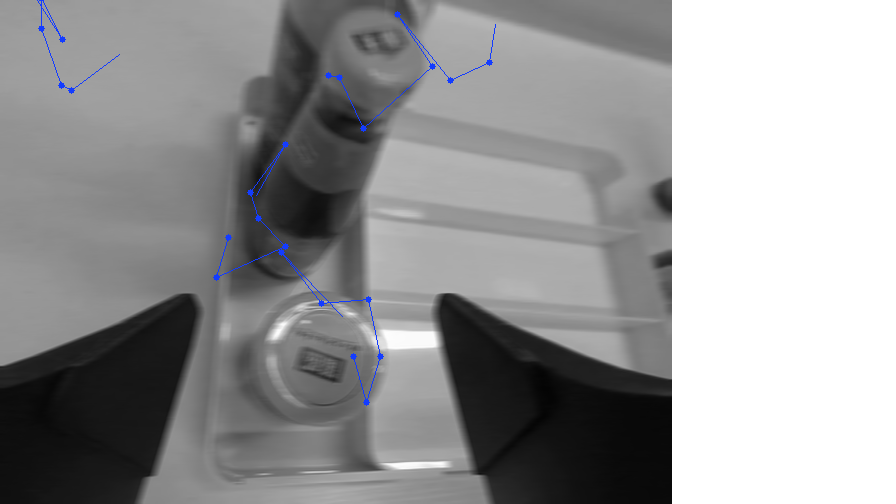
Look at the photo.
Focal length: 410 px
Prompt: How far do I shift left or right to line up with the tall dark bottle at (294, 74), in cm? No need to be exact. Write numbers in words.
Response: One centimetre left

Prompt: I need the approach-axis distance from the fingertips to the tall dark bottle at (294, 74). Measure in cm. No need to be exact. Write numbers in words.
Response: Eleven centimetres

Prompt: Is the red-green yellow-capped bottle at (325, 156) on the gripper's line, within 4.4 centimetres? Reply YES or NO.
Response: YES

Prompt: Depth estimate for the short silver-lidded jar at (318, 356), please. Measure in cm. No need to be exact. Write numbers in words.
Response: Nineteen centimetres

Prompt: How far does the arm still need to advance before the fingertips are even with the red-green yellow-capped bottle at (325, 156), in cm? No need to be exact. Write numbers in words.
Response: Five centimetres

